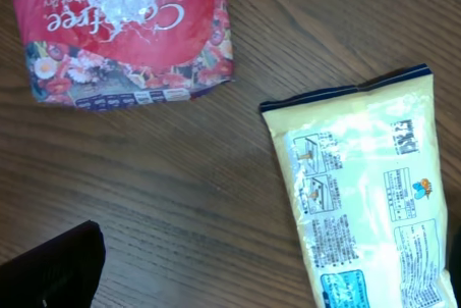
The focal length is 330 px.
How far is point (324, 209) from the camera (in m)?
0.260
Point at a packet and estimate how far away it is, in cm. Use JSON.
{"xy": [371, 195], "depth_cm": 25.5}
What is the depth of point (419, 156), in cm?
25.5
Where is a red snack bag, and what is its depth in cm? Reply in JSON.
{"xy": [123, 16], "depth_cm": 19.9}
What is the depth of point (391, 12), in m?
0.283
